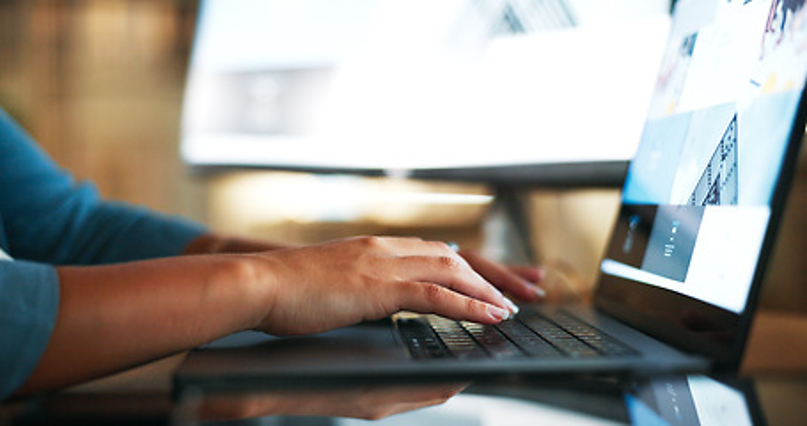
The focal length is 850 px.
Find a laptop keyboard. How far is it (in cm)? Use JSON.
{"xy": [508, 338], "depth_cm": 52.2}
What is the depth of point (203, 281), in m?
0.458
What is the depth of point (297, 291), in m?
0.496
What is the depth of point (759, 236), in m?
0.474
